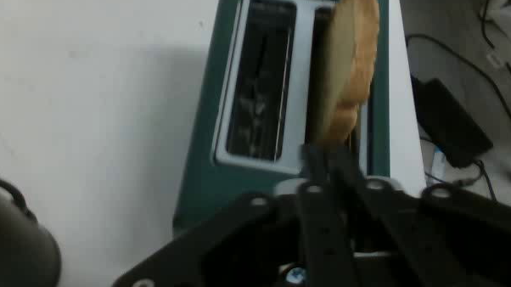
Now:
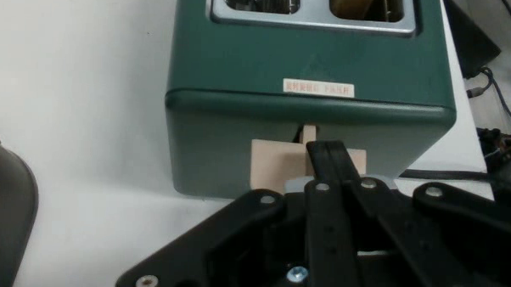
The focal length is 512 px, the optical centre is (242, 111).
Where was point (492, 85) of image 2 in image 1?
[483, 177]
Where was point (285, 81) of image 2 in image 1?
hidden
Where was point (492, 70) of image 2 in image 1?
[484, 162]
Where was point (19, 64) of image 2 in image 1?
[59, 154]
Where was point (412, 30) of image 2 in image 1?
hidden
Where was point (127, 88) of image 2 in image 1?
[146, 181]
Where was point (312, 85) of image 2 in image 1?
hidden
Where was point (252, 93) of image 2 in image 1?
hidden
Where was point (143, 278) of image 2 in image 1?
on the gripper
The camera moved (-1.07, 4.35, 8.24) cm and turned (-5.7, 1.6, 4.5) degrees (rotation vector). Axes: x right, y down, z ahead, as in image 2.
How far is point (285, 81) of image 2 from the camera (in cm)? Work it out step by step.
In image 1: hidden, so can't triangulate
Depth by eye ≈ 22.4 cm
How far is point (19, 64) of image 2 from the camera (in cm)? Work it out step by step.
In image 1: (59, 154)
Lens distortion: small
Without the rotation = (59, 154) rotated by (5.7, -1.6, -4.5) degrees = (46, 118)
Disparity in y = 118 - 64 = 54 px
Pixels from centre = 118 - 111 = 7 px
Depth = (focal length · move down - pixels from centre · move ahead) / disparity = (512 · 4.35 - 7 · 8.24) / 54 = (2227.2 - 57.68) / 54 = 2169.52 / 54 = 40.2 cm
